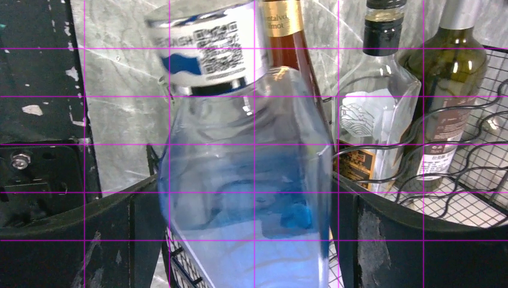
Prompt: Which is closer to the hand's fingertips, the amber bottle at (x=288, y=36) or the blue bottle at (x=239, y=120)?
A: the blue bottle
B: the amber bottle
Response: A

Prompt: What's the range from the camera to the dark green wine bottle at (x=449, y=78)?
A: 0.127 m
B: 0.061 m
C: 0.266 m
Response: C

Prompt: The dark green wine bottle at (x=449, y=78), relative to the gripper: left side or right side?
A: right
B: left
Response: A

